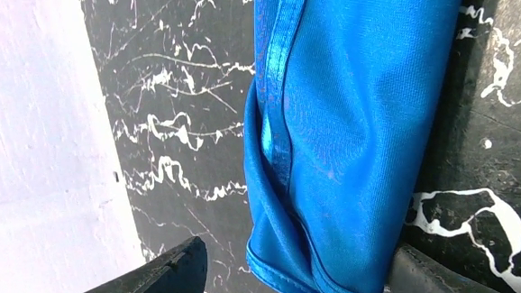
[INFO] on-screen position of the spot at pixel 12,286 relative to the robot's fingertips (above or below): Below.
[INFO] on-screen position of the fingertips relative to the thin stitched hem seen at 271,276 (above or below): Above.
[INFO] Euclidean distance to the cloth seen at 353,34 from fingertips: 7.6 centimeters.
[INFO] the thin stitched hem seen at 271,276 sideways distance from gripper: Left by 1.1 centimeters.
